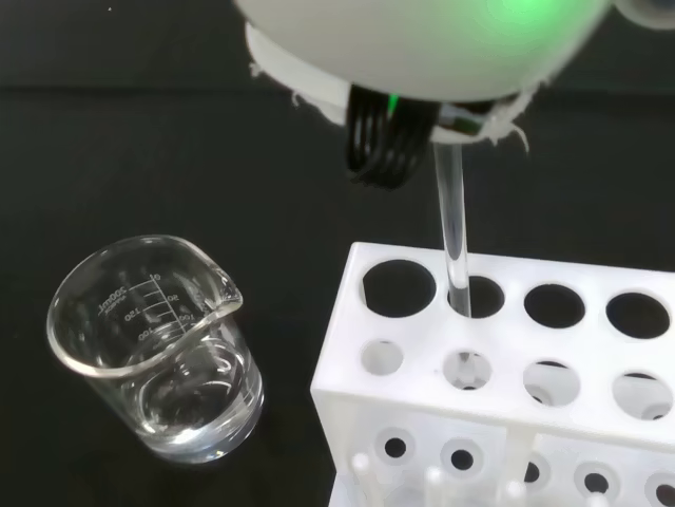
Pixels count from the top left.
Prompt: What's the depth to point (463, 292)?
Response: 24.4 cm

Prompt: Which is nearer to us in this shot, point (313, 336) or point (174, 379)?
Response: point (174, 379)

Prompt: the depth at point (508, 336)?
Response: 23.6 cm

Prompt: Between point (222, 61) and point (500, 205), which is nearer the lens?
Response: point (500, 205)

Prompt: distance camera point (153, 146)
Response: 47.0 cm

